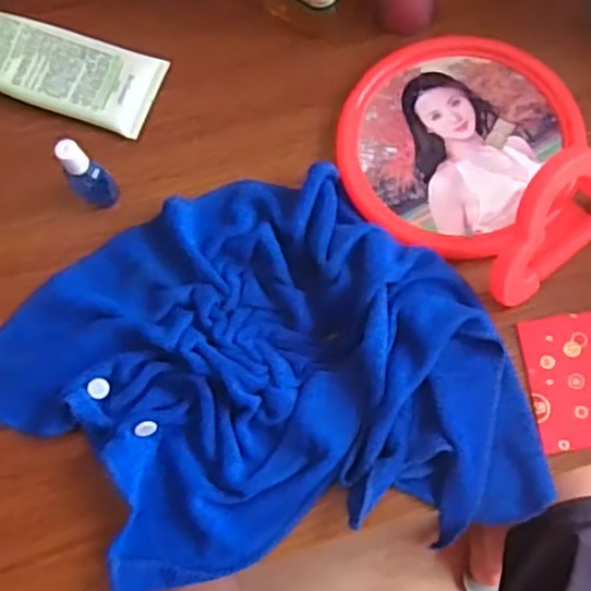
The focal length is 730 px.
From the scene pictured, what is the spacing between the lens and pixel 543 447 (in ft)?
1.298

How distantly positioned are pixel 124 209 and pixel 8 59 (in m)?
0.125

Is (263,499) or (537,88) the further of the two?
(537,88)

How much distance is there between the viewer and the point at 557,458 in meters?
0.394

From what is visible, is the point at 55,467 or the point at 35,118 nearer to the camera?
the point at 55,467

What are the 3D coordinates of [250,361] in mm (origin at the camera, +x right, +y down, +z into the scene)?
(-25, 39, 420)

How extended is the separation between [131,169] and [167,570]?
251 millimetres

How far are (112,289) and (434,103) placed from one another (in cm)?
23.2

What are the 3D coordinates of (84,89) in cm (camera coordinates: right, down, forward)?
(-13.4, -13.0, 50.2)

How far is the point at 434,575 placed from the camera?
40.83 inches

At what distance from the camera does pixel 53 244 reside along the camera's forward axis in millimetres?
486

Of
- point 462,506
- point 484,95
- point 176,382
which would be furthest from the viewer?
point 484,95

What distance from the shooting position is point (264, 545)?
0.400 meters

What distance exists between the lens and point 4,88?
502 mm

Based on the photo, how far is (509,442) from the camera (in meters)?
0.395

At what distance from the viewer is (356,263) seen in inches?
16.49

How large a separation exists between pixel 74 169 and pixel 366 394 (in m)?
0.213

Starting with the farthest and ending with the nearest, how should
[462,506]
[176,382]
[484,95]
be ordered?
1. [484,95]
2. [176,382]
3. [462,506]

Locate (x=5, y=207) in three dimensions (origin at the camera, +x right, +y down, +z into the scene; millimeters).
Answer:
(-182, -53, 492)

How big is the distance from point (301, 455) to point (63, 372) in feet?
0.485

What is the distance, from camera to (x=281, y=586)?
1.037 meters

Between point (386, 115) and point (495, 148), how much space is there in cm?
7.3

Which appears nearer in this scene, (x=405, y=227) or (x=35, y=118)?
(x=405, y=227)
